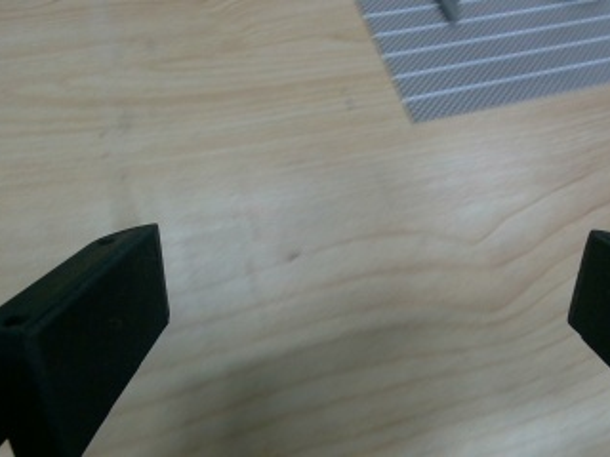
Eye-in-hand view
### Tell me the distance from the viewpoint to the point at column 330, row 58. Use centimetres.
18.3 cm

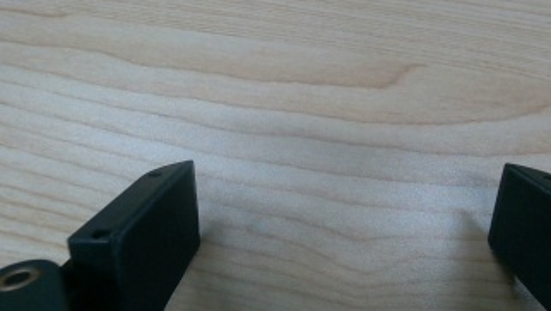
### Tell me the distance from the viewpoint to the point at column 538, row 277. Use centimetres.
7.1 cm

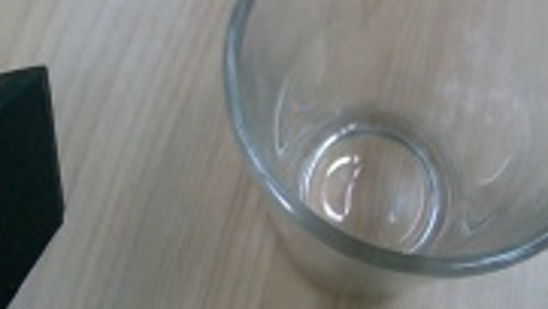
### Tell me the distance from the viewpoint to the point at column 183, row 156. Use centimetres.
21.1 cm

